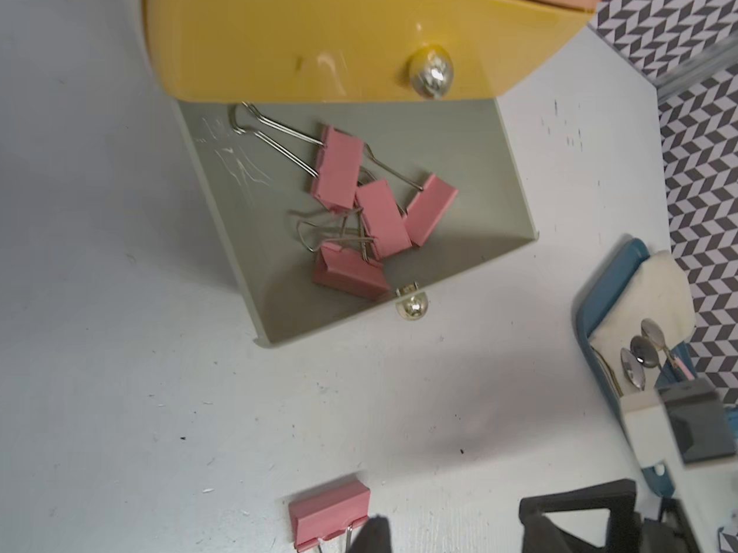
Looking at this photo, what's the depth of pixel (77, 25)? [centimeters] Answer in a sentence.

Pixel (77, 25) has a depth from the camera of 27.1 centimeters.

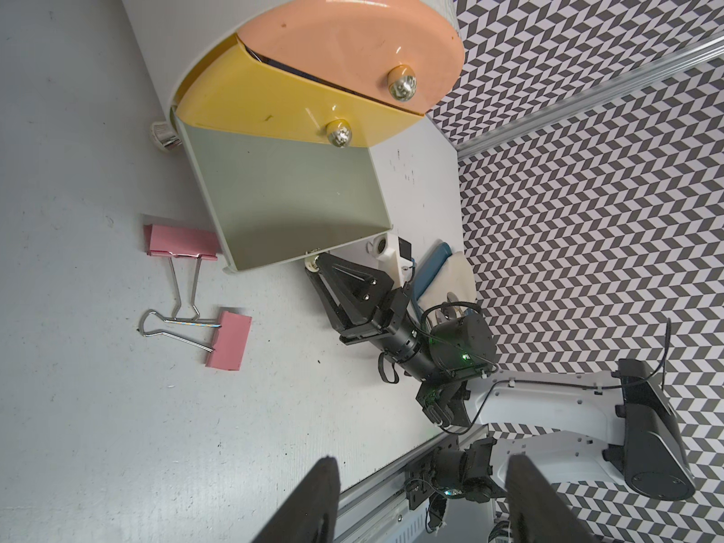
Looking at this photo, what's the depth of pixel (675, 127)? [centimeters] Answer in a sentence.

Pixel (675, 127) has a depth from the camera of 60.0 centimeters.

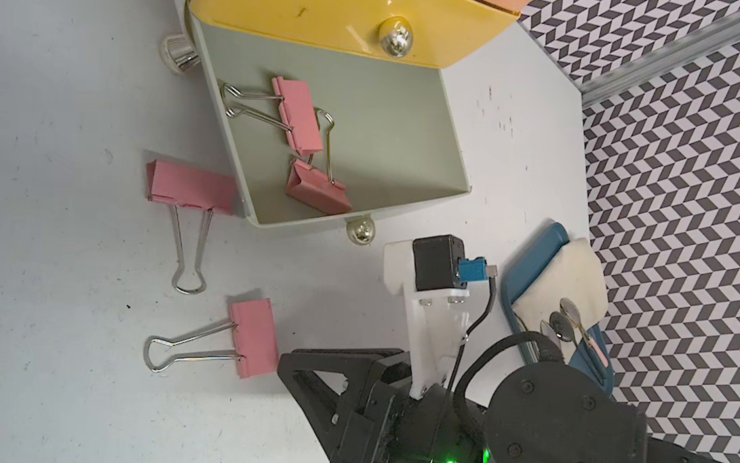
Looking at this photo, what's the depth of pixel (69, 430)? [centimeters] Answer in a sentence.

Pixel (69, 430) has a depth from the camera of 27.8 centimeters.

